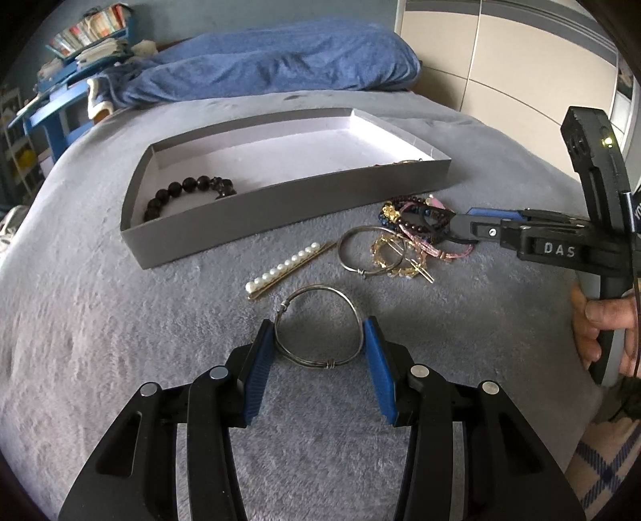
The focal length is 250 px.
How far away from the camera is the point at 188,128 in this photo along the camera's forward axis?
0.366 metres

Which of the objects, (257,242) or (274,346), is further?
(257,242)

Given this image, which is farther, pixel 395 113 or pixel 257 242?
pixel 395 113

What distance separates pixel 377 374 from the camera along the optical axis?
8.5 centimetres

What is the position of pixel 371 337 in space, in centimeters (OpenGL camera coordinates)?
(2.2, -3.1, -10.1)

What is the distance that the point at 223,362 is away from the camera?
106mm

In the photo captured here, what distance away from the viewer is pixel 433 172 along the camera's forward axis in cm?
20.7

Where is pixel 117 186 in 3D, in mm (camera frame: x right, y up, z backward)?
(-258, 99, -223)

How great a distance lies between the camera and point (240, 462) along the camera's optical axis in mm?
74

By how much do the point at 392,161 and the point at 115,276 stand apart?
302 millimetres

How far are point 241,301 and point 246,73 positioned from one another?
930mm

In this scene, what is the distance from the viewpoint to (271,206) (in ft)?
0.509

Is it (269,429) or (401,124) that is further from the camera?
(401,124)

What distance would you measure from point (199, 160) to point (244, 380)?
0.272 m

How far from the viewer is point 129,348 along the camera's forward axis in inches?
4.02

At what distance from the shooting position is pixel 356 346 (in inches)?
4.60

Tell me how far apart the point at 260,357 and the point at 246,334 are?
33 millimetres
